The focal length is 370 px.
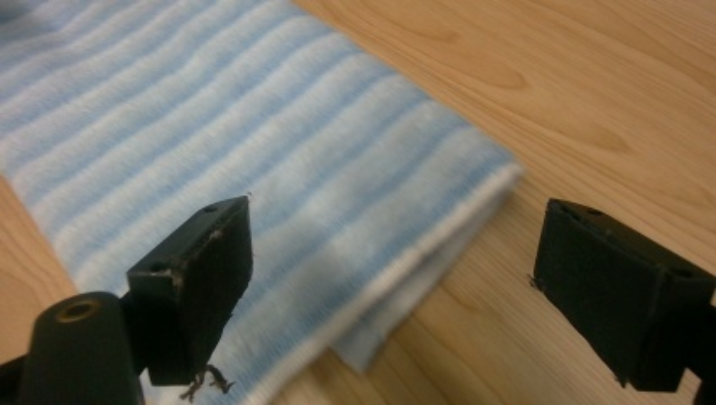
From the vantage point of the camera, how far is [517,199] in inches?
5.74

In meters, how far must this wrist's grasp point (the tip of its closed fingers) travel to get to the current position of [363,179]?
0.026

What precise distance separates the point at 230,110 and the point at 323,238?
7.3cm

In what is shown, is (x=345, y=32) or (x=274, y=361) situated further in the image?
(x=345, y=32)

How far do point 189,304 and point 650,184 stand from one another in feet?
0.551

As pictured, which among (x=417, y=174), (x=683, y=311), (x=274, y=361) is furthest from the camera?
(x=417, y=174)

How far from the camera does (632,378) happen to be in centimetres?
6.7

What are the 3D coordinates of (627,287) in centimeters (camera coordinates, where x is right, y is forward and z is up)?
(5.0, 6.8, -1.6)

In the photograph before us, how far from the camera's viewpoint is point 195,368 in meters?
0.068

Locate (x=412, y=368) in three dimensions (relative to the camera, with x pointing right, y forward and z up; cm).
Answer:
(1.9, 12.4, -5.7)

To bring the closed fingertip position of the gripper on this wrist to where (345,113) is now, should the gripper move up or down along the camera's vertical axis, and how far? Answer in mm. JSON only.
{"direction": "up", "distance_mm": 41}

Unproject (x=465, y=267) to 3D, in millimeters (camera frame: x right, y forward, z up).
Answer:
(40, 137, -24)

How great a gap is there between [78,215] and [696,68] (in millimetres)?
270

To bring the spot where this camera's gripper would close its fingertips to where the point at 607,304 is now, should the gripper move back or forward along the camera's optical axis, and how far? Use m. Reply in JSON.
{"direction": "back", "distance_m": 0.040}

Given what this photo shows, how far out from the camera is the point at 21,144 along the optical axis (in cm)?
15.6

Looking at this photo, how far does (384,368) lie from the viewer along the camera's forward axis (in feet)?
0.410

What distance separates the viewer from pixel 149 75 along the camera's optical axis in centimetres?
17.1

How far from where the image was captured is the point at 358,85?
0.149 m

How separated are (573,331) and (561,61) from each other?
12.2cm

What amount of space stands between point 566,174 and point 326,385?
0.123m

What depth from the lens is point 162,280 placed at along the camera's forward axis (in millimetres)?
62

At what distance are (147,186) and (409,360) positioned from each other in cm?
11.9

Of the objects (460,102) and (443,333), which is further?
(460,102)

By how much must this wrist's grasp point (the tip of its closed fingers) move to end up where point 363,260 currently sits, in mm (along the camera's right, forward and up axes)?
(-7, 9, -13)

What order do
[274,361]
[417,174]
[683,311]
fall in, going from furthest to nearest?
[417,174], [274,361], [683,311]

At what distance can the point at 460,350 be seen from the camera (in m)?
0.126

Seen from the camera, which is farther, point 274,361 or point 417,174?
point 417,174
